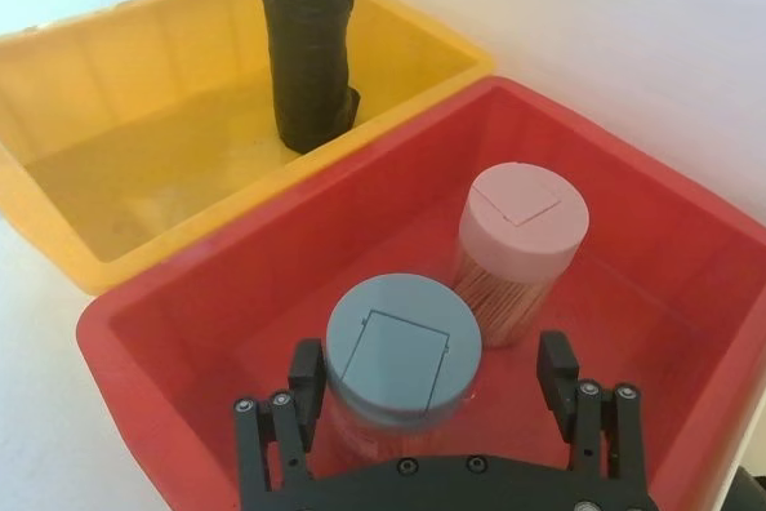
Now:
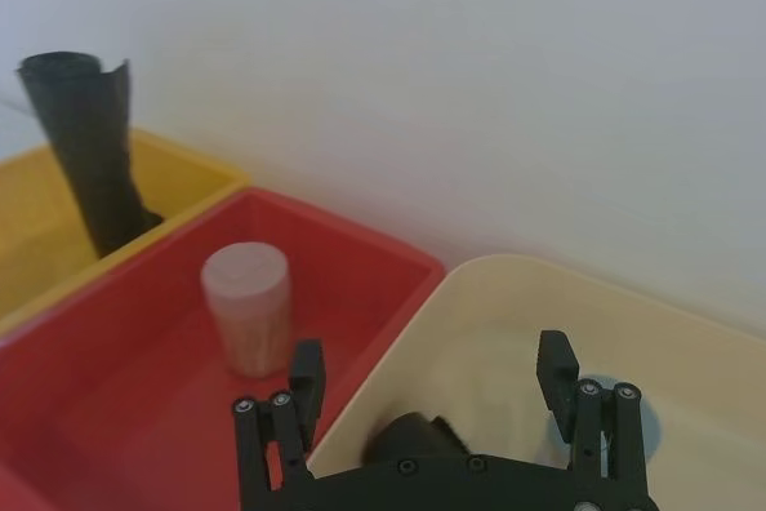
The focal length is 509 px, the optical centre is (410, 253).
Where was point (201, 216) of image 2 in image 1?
[438, 108]
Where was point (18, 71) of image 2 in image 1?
out of view
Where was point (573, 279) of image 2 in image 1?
out of view
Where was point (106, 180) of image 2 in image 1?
[318, 35]
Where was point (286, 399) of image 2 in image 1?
on the gripper
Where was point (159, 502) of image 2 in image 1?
hidden
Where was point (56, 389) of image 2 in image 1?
[245, 315]
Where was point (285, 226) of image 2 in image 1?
[540, 141]
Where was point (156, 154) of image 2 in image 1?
[363, 9]
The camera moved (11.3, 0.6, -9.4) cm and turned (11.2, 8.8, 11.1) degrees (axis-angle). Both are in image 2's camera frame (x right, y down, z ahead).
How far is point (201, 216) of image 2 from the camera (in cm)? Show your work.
In image 1: (438, 108)
Lens distortion: small
Without the rotation = (438, 108) rotated by (-11.2, -8.8, -11.1) degrees = (342, 215)
Disparity in x = 342 - 201 = 141 px
Pixels from centre = 342 - 410 = -68 px
Depth = (focal length · move right - pixels from centre · move ahead) / disparity = (509 · 11.3 - (-68) · (-9.4)) / 141 = (5751.7 - 639.2) / 141 = 5112.5 / 141 = 36.3 cm
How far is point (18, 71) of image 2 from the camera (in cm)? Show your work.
In image 1: out of view, so can't triangulate
Depth by eye ≈ 31.0 cm
